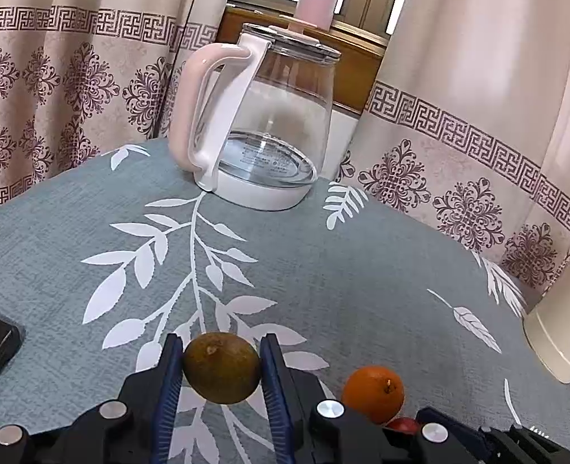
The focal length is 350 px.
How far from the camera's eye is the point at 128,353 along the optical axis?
0.568 feet

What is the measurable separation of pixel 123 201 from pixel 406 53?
1.374ft

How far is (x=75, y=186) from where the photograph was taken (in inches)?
10.89

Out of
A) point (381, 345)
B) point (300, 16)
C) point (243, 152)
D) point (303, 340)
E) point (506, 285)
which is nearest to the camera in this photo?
point (303, 340)

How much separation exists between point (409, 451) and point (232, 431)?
12.1cm

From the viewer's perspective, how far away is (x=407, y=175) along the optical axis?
0.550m

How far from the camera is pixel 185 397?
16.7cm

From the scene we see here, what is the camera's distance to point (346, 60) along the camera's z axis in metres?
0.517

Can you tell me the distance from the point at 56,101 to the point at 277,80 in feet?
1.503

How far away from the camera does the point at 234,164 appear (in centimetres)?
36.4

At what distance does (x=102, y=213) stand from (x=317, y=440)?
258mm

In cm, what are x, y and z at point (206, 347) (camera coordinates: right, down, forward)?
(-2.6, 4.0, 11.2)

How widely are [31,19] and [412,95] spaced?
0.697 meters

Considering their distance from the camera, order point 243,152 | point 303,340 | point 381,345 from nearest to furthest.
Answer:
point 303,340, point 381,345, point 243,152

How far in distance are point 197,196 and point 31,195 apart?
16.9 cm

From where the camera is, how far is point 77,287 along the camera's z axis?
7.56 inches

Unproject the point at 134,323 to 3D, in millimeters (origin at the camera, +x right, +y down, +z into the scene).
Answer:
(-90, 55, 191)

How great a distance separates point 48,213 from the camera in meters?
0.233

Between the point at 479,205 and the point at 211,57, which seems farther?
the point at 479,205

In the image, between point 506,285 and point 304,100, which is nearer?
point 304,100

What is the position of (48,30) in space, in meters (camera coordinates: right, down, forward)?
(-0.390, -0.372, 0.431)

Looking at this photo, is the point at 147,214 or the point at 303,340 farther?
the point at 147,214

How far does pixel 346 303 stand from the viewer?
28.6 centimetres
